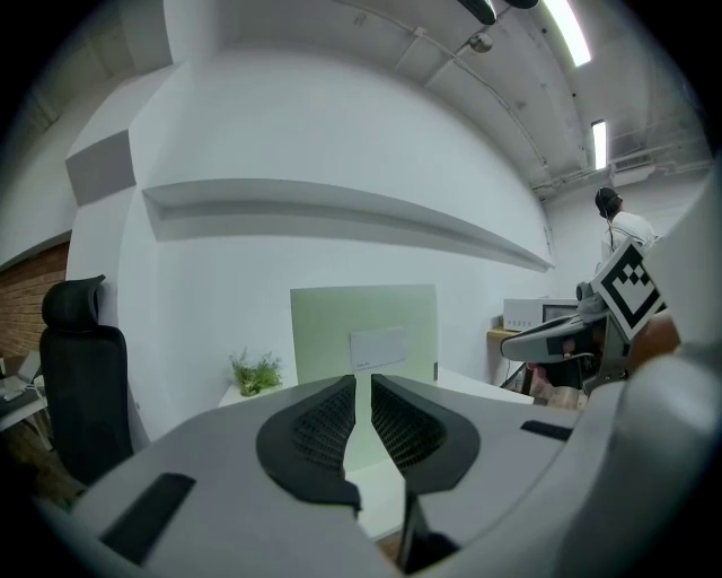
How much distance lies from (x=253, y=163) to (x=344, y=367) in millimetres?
686

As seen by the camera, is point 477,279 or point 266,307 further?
point 477,279

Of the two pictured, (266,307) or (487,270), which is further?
(487,270)

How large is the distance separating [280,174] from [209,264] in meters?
0.423

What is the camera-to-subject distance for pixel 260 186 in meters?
0.499

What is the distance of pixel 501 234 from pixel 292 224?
1.513 m

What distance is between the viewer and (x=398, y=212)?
0.806 meters

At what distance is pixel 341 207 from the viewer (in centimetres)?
72.8

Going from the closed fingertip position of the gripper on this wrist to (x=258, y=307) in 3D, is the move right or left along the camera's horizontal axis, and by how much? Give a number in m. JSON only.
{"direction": "left", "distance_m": 0.400}

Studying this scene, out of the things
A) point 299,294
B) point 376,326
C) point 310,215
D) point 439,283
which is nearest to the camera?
point 299,294

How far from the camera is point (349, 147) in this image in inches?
23.39

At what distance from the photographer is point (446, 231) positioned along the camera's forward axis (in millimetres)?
1036

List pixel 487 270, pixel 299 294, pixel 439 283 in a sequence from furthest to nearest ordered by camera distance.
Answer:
pixel 487 270 > pixel 439 283 > pixel 299 294

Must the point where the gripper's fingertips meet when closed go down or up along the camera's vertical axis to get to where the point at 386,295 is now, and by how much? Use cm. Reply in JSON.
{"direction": "up", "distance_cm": 4.6}

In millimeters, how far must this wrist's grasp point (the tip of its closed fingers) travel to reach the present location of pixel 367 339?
124

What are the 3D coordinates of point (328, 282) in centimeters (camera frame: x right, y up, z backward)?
(-14.3, 3.1, -69.6)

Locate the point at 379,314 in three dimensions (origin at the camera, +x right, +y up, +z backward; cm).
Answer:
(2.4, -3.5, -24.3)

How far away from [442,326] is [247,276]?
1041 mm

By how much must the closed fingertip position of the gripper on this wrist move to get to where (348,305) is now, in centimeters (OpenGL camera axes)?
(-2.8, 3.3, -11.5)

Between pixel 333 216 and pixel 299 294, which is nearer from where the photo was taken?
pixel 299 294

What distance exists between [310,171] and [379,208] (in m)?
0.358

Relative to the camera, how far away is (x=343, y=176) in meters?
0.576

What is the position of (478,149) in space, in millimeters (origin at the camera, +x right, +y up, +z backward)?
(1167, 1424, -1209)

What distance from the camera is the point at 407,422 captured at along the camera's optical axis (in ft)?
0.225

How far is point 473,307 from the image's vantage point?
3.657ft

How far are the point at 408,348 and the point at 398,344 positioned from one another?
21 mm

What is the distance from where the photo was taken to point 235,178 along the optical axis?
425 millimetres
